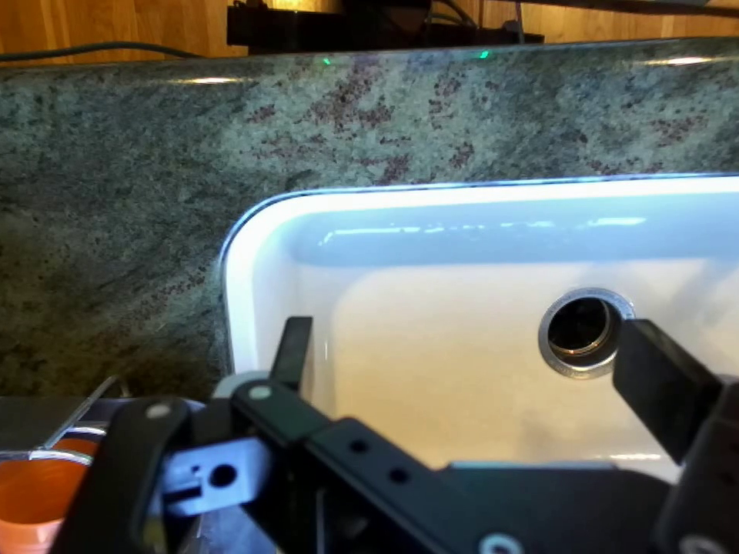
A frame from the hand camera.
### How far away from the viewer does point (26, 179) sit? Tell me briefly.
About 39.8 centimetres from the camera.

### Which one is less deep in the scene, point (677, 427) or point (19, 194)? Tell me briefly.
Looks like point (677, 427).

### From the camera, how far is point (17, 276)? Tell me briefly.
41.9 centimetres, roughly.

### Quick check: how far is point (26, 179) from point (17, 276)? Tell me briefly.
Roughly 7.5 centimetres.

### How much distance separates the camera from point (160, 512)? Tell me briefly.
Roughly 8.8 centimetres.

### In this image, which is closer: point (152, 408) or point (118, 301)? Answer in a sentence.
Point (152, 408) sits closer.

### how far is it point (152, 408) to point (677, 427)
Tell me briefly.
11.5 centimetres or so.

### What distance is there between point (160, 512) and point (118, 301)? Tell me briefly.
Around 37.1 centimetres, point to point.

